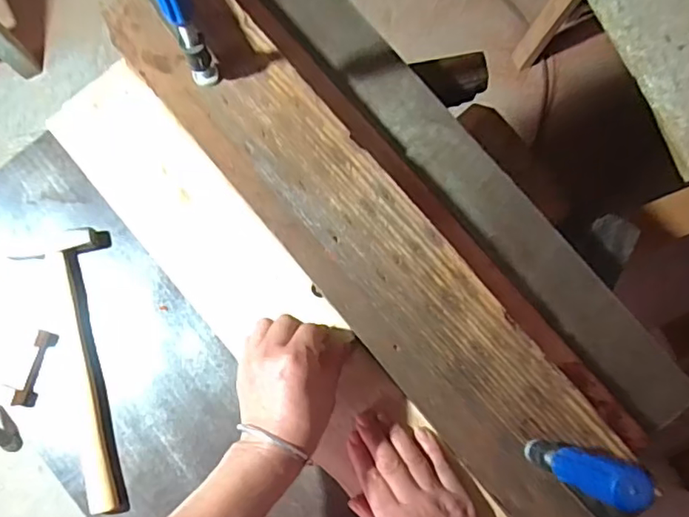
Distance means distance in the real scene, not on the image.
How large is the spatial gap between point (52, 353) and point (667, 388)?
1.962 feet

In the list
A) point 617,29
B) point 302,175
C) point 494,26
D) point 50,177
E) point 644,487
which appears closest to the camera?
point 644,487

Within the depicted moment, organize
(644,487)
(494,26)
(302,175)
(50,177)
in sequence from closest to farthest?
(644,487) → (302,175) → (50,177) → (494,26)

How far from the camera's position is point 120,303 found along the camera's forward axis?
0.566m

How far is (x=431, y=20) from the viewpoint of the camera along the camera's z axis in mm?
1475

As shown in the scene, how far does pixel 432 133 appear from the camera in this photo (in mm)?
588

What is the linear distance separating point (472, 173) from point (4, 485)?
126.3 centimetres

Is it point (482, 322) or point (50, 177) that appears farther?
point (50, 177)

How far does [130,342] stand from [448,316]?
0.313 meters

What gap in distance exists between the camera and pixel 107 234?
0.586 meters

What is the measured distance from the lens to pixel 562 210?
2.793 feet

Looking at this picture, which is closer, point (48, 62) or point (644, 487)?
point (644, 487)

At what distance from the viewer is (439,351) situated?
0.484 meters

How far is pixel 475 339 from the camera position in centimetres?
48.5

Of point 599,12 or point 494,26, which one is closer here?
point 599,12

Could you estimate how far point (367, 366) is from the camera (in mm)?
514

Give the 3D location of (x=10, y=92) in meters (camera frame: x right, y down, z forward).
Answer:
(-0.818, -0.397, 1.465)

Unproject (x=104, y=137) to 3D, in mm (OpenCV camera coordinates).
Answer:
(-242, -117, 594)

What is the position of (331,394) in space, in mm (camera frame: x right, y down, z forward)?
(-11, 120, 479)

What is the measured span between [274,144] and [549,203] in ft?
1.580

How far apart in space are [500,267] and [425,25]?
1092mm

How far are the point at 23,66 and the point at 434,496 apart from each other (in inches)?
57.86

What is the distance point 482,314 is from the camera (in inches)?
19.30
